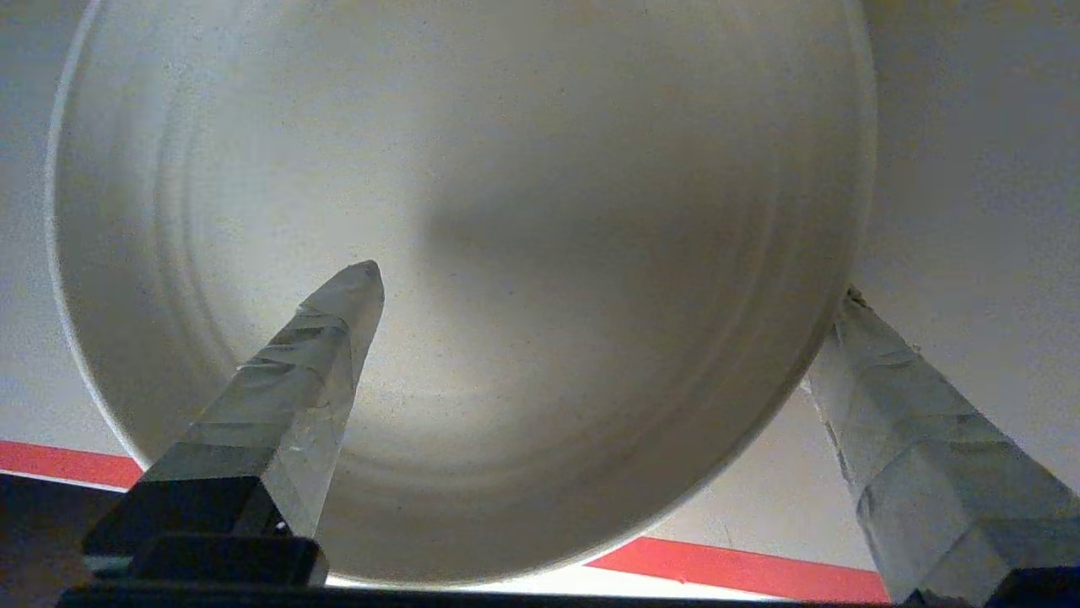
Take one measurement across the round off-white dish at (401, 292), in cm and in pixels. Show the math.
Actual size: about 18.9 cm
Edge pixels: (62, 292), (841, 292)
Size in pixels = 841 - 62 = 779 px
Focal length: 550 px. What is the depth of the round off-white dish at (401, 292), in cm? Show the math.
Depth = focal length * actual size / size in pixels = 550 * 18.9 / 779 = 13.3 cm
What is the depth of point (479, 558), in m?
0.12
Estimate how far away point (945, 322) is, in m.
0.13
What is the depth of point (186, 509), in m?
0.07
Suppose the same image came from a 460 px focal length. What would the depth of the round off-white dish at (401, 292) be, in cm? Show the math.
Depth = focal length * actual size / size in pixels = 460 * 18.9 / 779 = 11.2 cm
